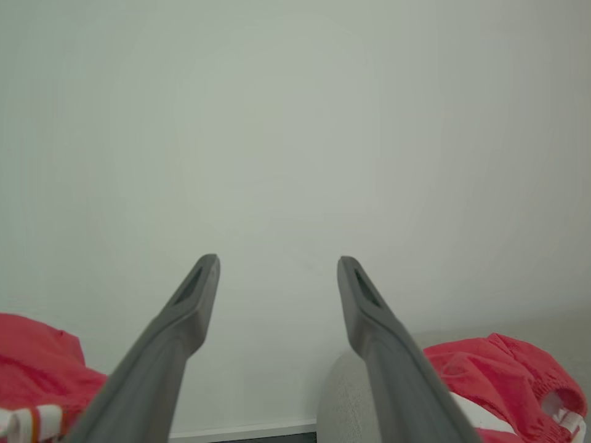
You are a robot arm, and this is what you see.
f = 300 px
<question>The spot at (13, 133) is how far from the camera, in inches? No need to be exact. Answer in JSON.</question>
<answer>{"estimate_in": 20}</answer>
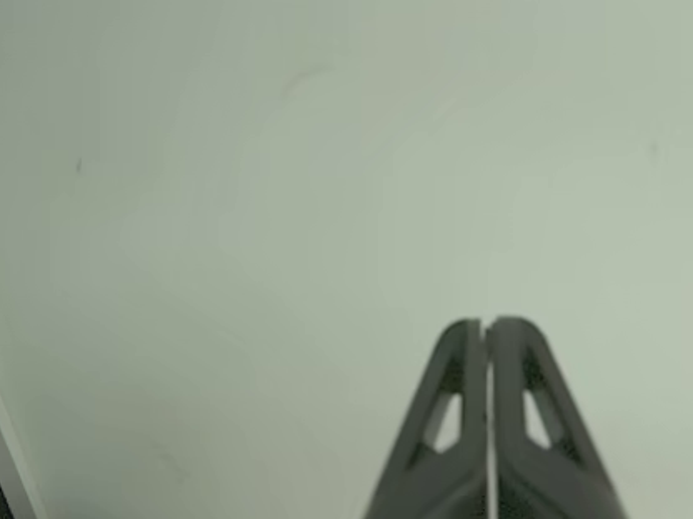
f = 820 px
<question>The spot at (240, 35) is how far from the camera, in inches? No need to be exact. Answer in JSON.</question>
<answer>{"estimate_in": 22}</answer>
